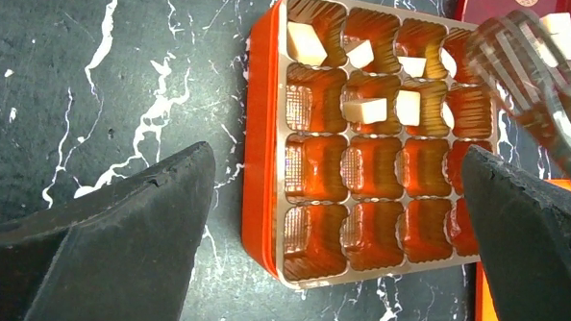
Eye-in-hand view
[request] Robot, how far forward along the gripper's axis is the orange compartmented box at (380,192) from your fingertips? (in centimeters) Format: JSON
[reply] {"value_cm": 6.1}
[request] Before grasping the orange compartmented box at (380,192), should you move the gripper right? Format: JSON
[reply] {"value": true}
